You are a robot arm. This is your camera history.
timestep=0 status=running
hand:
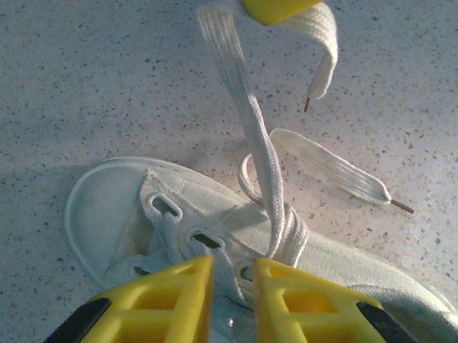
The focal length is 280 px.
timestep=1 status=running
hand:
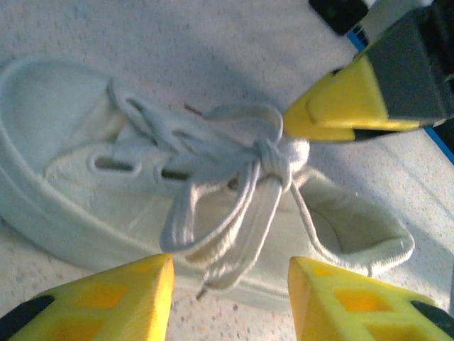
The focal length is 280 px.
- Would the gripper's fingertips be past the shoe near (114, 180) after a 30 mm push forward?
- no
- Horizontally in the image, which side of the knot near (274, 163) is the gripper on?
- left
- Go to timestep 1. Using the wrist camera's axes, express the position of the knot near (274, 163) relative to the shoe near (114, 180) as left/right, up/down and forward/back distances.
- right 72 mm / up 8 mm / back 12 mm
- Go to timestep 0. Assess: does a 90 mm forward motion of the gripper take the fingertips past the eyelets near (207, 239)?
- yes
